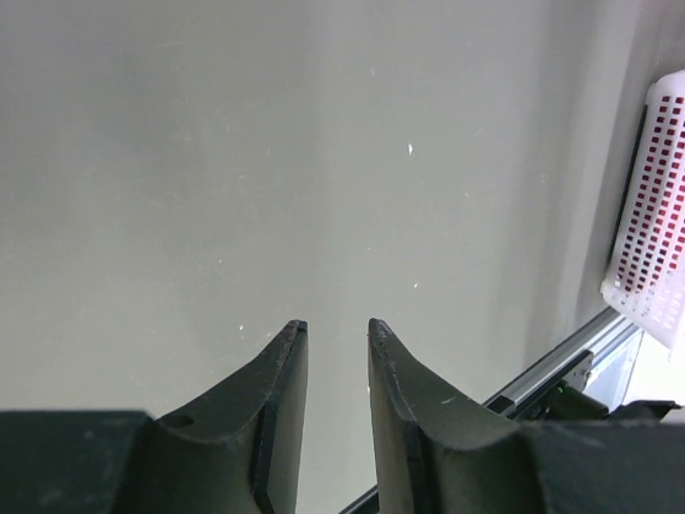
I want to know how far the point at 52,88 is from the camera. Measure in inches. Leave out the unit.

7.1

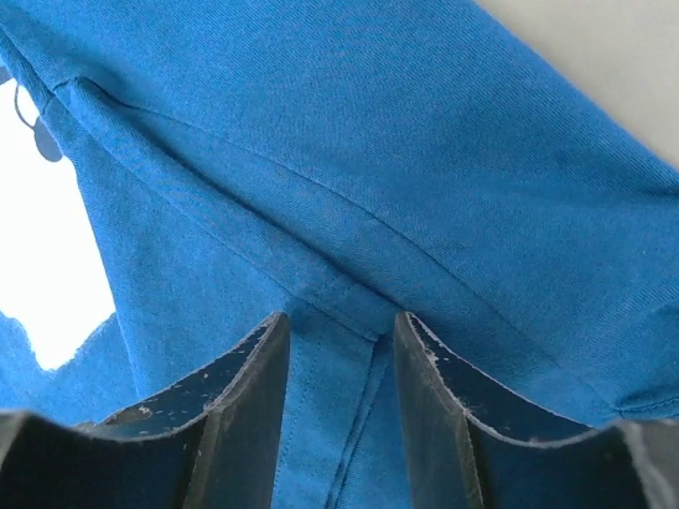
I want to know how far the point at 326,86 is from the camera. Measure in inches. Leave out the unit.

5.6

